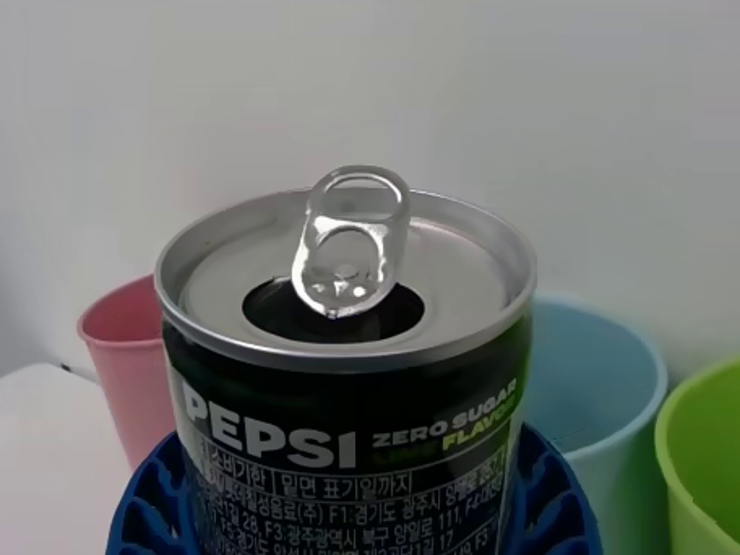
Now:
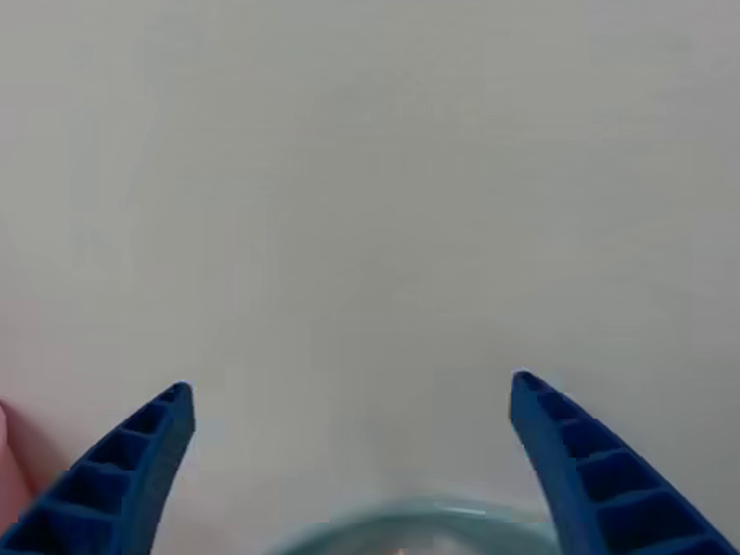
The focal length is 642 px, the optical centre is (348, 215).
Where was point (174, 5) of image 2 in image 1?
[403, 26]
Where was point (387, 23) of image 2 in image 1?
[503, 31]
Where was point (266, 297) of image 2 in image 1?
[437, 180]
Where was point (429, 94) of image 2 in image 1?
[522, 65]
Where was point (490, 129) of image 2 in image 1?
[550, 80]
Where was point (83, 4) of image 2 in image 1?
[358, 27]
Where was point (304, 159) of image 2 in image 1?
[461, 101]
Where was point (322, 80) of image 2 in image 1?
[472, 60]
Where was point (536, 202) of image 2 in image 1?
[572, 116]
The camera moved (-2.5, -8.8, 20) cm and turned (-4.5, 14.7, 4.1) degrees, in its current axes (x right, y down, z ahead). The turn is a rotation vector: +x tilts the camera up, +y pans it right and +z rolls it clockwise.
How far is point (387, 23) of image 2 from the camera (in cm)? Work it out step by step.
Match in image 1: (503, 31)
Lens distortion: small
Corrected for the turn = (503, 31) rotated by (4.5, -14.7, -4.1) degrees = (322, -24)
Disparity in x = 322 - 387 = -65 px
Pixels from centre = 322 - 348 = -26 px
Depth = (focal length × move right - pixels from centre × move ahead) / disparity = (642 × (-2.5) - (-26) × 20) / (-65) = (-1605 - (-520)) / (-65) = -1085 / (-65) = 16.7 cm
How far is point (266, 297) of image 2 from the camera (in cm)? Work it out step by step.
Match in image 1: (437, 180)
Lens distortion: small
Corrected for the turn = (437, 180) rotated by (4.5, -14.7, -4.1) degrees = (267, 129)
Disparity in y = 129 - 297 = -168 px
Pixels from centre = 129 - 215 = -86 px
Depth = (focal length × move down - pixels from centre × move ahead) / disparity = (642 × (-8.8) - (-86) × 20) / (-168) = (-5649.6 - (-1720)) / (-168) = -3929.6 / (-168) = 23.4 cm
